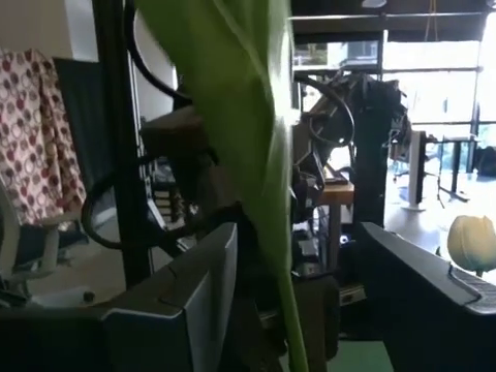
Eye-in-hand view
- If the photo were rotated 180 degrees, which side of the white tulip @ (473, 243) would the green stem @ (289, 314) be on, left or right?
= right
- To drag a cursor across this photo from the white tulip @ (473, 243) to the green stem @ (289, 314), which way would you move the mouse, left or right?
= left
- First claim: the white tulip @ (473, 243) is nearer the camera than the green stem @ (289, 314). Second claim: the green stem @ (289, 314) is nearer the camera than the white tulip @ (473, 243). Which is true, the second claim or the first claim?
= the second claim
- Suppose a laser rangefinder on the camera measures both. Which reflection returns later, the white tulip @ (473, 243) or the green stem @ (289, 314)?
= the white tulip
